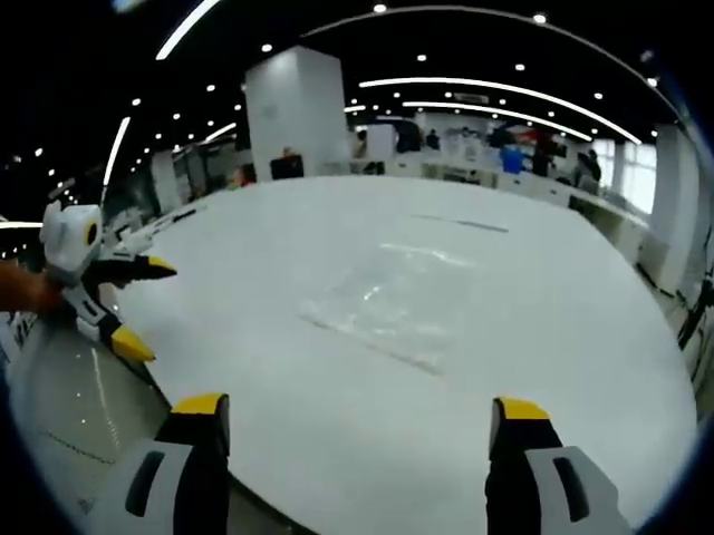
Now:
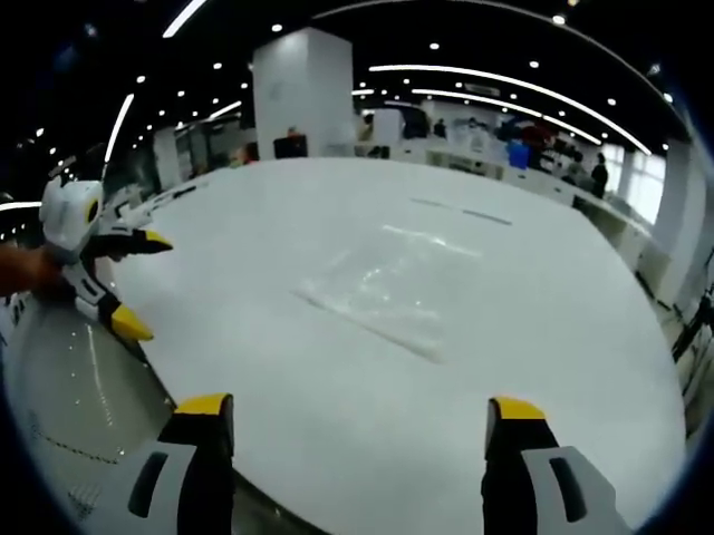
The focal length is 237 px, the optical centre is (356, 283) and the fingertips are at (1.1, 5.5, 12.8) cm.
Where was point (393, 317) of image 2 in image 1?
[395, 333]
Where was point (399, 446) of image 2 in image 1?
[402, 457]
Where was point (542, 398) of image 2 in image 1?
[544, 400]
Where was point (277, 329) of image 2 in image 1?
[281, 350]
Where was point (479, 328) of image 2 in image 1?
[480, 338]
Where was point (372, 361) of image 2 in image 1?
[375, 377]
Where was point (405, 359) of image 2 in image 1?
[407, 373]
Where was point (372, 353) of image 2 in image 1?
[375, 370]
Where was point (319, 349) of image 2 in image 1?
[324, 368]
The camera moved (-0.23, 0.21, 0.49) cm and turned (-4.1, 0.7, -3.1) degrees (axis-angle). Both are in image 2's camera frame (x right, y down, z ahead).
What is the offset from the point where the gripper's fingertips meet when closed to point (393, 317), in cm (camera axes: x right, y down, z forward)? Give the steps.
In image 1: (395, 333)
Lens distortion: small
Corrected for the turn = (395, 333) rotated by (4.1, -0.7, 3.1) degrees = (389, 317)
Shift in x = 389 - 393 = -4 px, too small to triangulate
Depth: about 23.5 cm
Right of the camera = (x - centre x) * depth / focal length = (393 - 356) * 23.5 / 237 = 3.7 cm
Down from the camera = (y - centre y) * depth / focal length = (317 - 283) * 23.5 / 237 = 3.4 cm
From the fingertips = (right, down, depth) - fingertips = (3.7, 3.4, 23.5) - (1.1, 5.5, 12.8) = (2.6, -2.1, 10.7) cm
Between the fingers? no
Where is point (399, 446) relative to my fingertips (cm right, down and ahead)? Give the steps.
In image 1: (402, 457)
Lens distortion: too large to triangulate
Depth: about 13.4 cm
Right of the camera: about 3.0 cm
Down from the camera: about 11.3 cm
From the fingertips = (right, down, depth) - fingertips = (3.0, 11.3, 13.4) - (1.1, 5.5, 12.8) = (1.9, 5.8, 0.6) cm
Between the fingers? no
